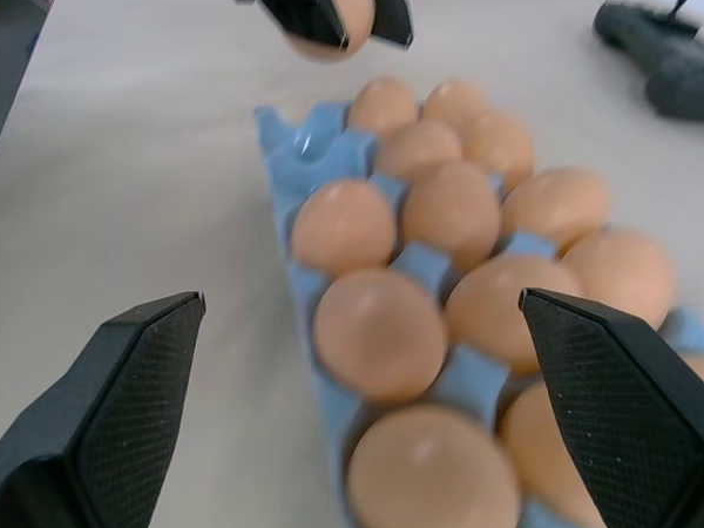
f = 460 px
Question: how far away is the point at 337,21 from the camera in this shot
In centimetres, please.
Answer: From where the picture was taken, the point at 337,21 is about 17.7 centimetres away.

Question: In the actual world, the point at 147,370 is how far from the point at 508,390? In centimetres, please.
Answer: The distance of the point at 147,370 from the point at 508,390 is about 11.1 centimetres.

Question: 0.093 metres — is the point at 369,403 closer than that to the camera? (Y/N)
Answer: N

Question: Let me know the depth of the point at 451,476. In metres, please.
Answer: The distance between the lens and the point at 451,476 is 0.112 metres.

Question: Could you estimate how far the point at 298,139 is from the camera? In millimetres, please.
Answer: The estimated depth of the point at 298,139 from the camera is 262 millimetres.

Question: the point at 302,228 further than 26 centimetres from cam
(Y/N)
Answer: N

